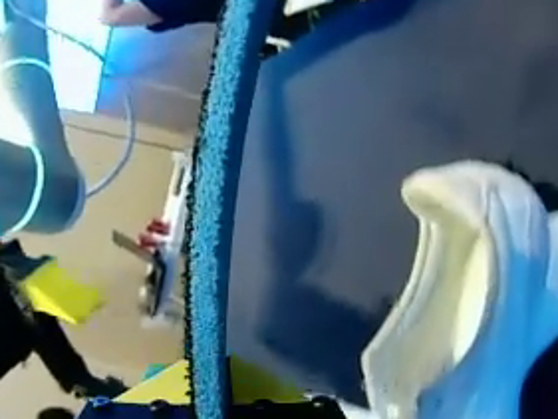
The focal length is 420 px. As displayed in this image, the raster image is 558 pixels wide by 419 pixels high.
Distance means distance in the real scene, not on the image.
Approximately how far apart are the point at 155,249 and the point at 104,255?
52.7 centimetres

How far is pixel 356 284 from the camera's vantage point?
1.462 feet

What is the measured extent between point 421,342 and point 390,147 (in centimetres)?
24.6

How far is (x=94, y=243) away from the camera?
7.413ft

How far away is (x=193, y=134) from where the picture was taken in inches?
88.53

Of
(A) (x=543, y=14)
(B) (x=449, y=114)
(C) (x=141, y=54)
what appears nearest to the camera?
(A) (x=543, y=14)

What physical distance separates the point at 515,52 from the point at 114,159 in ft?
7.193

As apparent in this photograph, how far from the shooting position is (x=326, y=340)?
1.542ft

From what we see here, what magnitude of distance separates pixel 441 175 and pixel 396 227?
209 millimetres

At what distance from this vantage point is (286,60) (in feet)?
2.516

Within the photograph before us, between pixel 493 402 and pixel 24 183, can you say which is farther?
pixel 24 183

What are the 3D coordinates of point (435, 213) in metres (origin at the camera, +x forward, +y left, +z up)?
(0.221, -0.087, -0.003)

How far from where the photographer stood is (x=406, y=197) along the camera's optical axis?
220mm

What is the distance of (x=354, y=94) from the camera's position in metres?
0.521

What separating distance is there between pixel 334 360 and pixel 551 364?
26.4cm

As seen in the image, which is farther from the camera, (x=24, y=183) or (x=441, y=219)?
(x=24, y=183)

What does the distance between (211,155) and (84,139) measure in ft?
7.595

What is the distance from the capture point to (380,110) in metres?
0.465

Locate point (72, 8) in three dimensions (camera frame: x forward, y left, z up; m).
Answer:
(1.492, 0.857, 0.867)

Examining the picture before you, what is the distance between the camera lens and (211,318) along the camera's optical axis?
2.90 inches

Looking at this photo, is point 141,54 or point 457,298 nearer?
point 457,298

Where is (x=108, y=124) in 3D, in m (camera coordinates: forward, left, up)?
(2.123, 0.922, 0.468)

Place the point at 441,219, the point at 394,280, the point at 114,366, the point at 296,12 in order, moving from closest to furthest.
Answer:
the point at 441,219
the point at 394,280
the point at 296,12
the point at 114,366
